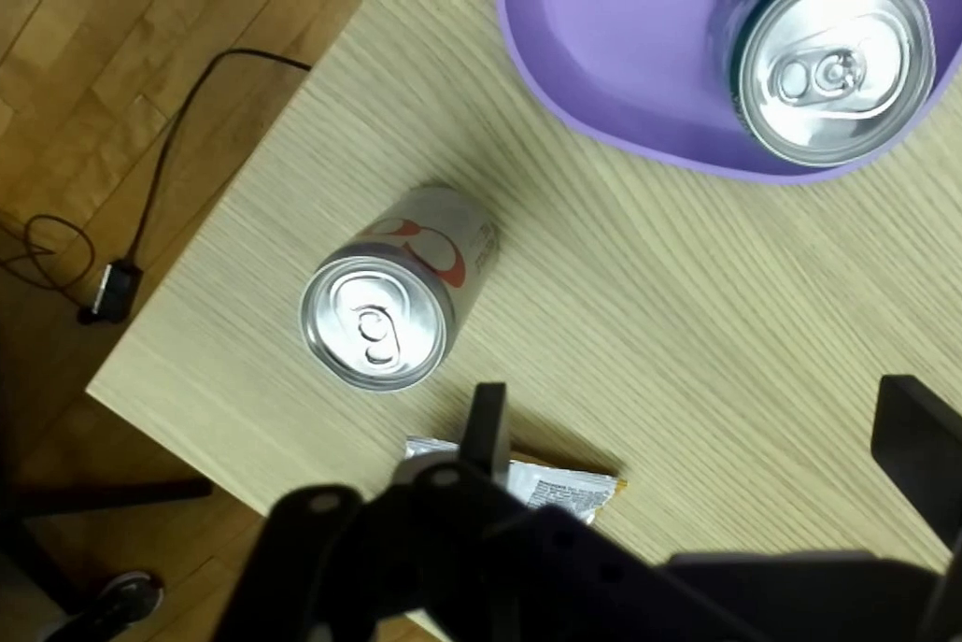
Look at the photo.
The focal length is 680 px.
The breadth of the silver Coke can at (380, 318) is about 5 centimeters.
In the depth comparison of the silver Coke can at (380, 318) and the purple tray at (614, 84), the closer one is the silver Coke can.
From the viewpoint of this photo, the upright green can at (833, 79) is 19 centimeters away.
